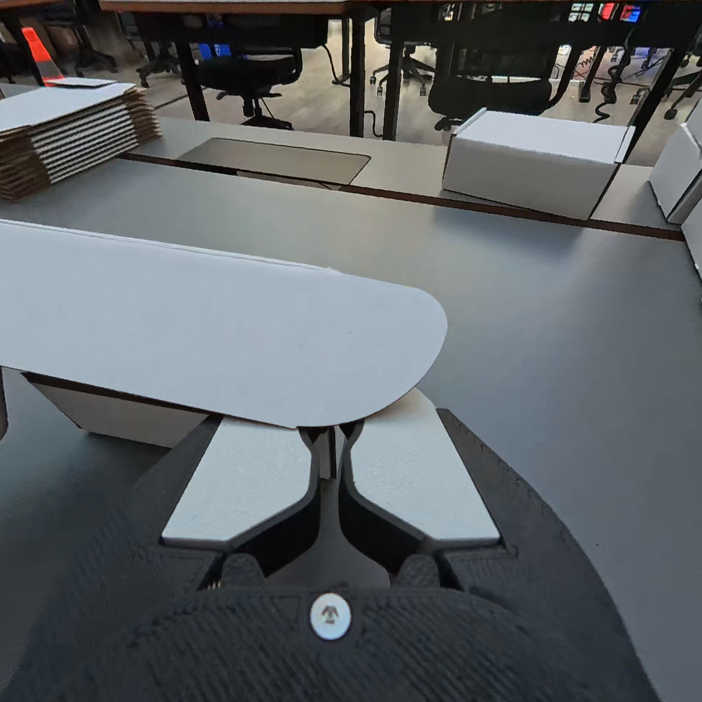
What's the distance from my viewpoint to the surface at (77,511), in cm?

16.4 cm.

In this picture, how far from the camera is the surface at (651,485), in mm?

184 mm.

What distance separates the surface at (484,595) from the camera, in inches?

2.1 in.

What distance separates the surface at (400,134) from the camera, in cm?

271.8 cm.

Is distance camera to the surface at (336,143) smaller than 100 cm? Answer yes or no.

Yes.

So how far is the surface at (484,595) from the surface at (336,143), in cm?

58.1 cm.

